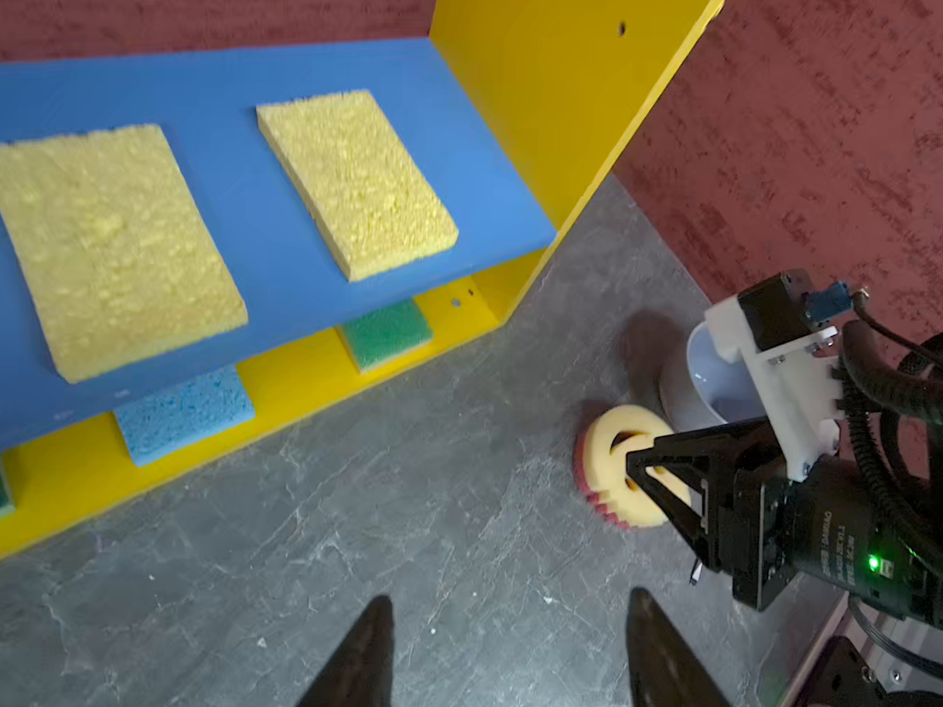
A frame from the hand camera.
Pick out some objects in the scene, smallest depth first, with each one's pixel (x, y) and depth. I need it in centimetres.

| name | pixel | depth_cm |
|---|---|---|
| yellow sponge | [376, 212] | 29.1 |
| blue sponge | [156, 426] | 31.8 |
| green sponge | [381, 336] | 39.8 |

